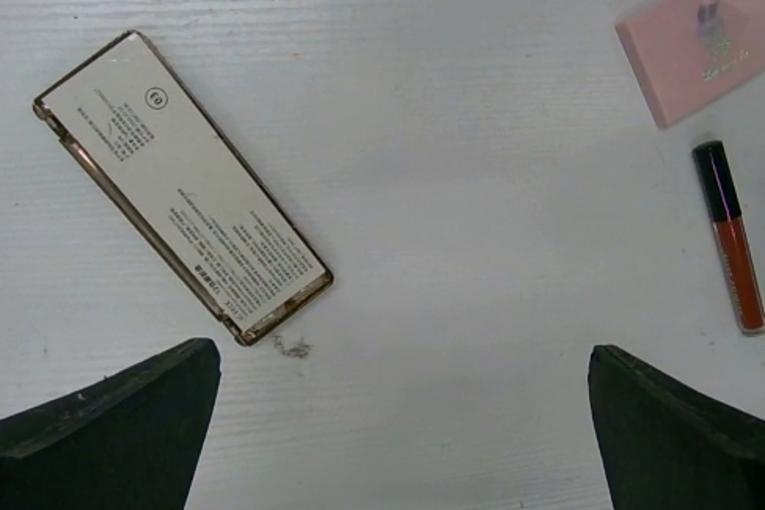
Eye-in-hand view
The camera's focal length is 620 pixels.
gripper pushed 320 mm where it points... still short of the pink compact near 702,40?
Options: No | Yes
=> No
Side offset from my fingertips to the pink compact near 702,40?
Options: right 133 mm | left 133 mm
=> right 133 mm
